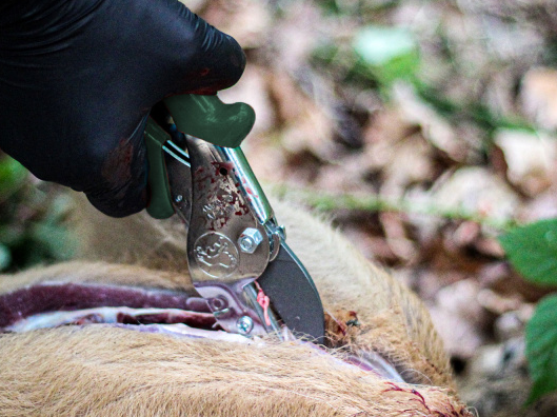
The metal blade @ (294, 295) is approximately 22 millimetres in width.
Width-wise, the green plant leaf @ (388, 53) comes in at 49 millimetres.
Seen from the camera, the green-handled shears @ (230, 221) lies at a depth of 470 millimetres.
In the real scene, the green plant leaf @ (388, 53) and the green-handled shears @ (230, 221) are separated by 437 millimetres, point to point.
